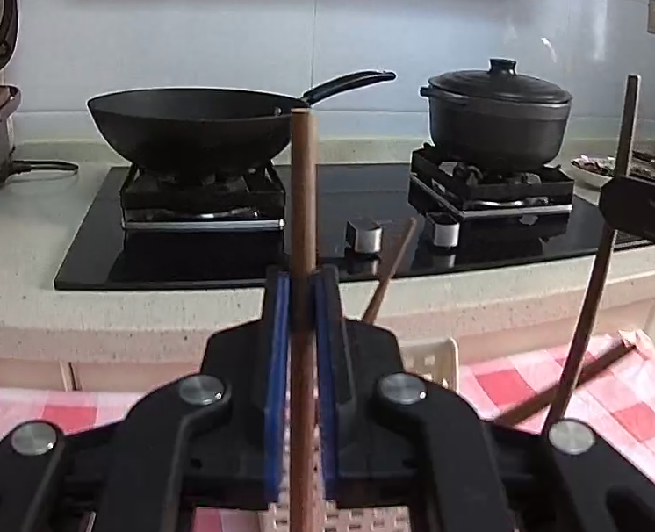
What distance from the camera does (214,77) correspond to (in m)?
0.95

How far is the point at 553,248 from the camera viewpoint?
68.3 centimetres

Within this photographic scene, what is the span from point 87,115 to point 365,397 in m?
1.00

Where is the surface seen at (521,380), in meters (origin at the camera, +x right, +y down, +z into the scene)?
(0.216, 0.136, 0.579)

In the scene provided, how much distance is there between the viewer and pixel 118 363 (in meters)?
0.50

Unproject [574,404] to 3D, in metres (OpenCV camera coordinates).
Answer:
(0.264, 0.160, 0.534)

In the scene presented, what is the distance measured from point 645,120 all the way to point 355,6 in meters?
0.88

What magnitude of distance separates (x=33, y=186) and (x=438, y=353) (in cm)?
70.8

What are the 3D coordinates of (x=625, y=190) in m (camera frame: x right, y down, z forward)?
(0.103, -0.021, 0.166)

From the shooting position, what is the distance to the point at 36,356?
46.2 centimetres

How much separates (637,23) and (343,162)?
34.28 inches

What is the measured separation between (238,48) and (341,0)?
0.22 m

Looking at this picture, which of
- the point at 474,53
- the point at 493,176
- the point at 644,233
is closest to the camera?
the point at 644,233

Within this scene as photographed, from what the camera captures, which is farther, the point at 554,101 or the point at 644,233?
the point at 554,101

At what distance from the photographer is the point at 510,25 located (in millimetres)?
1048

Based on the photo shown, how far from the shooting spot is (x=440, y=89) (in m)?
0.75

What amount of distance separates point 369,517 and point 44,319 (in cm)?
33.4

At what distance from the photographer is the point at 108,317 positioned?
1.587 feet

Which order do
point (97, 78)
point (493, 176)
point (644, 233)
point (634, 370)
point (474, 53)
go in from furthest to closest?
point (474, 53)
point (97, 78)
point (493, 176)
point (634, 370)
point (644, 233)

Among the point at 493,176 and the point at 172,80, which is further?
the point at 172,80

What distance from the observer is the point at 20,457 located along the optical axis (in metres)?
0.07

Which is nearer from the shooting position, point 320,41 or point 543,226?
point 543,226

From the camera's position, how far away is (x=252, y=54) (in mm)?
950
